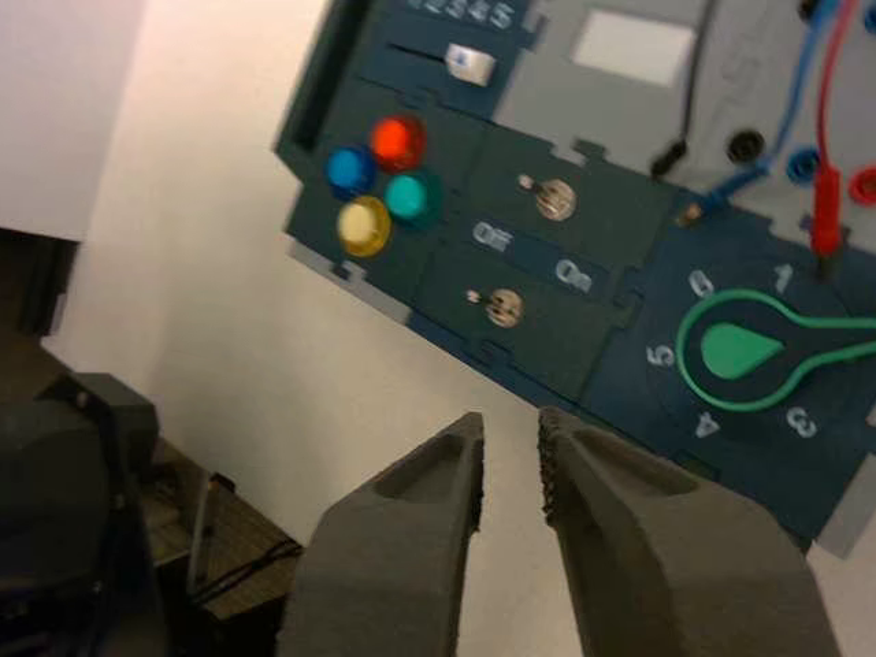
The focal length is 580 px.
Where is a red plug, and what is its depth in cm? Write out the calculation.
Location: (826, 199)
Opposite edges: (825, 259), (828, 166)
Apparent span = √((828 − 825)² + (259 − 166)²) = 93 px
Physical span ≈ 3.1 cm
Depth = focal length × physical span / apparent span = 580 × 3.1 / 93 = 19.3 cm
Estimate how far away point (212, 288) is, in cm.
51.8
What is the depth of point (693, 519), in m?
0.080
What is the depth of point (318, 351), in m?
0.445
